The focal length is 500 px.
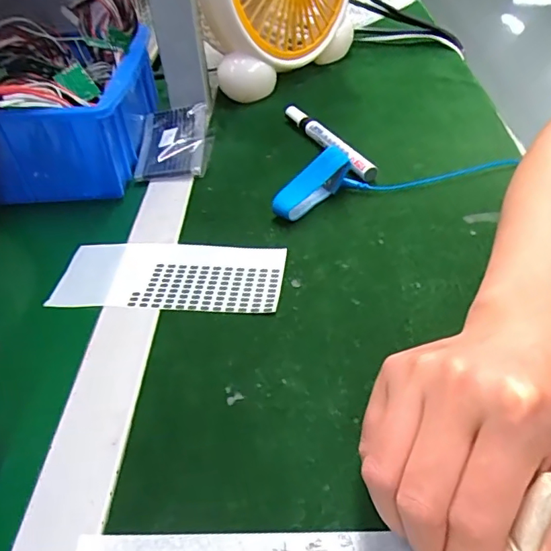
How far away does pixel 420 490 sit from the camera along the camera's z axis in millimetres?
183

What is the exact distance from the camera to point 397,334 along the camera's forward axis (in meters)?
0.307

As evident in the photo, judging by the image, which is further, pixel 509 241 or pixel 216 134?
pixel 216 134

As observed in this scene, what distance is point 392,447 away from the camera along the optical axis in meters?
0.197

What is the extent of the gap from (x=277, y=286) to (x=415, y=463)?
173 millimetres

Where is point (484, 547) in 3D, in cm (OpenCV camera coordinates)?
(7.2, 9.4, 17.4)

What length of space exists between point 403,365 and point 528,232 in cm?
14.1

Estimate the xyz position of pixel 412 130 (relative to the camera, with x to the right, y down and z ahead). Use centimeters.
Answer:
(13.7, -14.4, 49.9)

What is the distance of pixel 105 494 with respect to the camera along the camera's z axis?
0.245 metres

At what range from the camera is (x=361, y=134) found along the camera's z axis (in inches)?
19.59

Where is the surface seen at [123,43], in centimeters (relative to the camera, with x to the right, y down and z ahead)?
(-13.3, -20.4, 44.2)

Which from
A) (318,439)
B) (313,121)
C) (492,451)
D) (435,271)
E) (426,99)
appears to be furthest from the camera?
(426,99)

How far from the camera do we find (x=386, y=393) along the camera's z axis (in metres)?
0.216

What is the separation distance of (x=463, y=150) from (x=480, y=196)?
0.065 m

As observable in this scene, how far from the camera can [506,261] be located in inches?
11.38

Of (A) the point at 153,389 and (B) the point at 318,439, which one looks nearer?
(B) the point at 318,439

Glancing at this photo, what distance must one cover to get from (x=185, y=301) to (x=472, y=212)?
230mm

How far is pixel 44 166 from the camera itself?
1.355 ft

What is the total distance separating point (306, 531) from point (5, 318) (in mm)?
343

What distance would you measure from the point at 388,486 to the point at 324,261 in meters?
0.188

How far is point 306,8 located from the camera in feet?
1.896

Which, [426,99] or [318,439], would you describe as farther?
[426,99]

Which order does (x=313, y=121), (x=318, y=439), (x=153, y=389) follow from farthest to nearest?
(x=313, y=121) → (x=153, y=389) → (x=318, y=439)
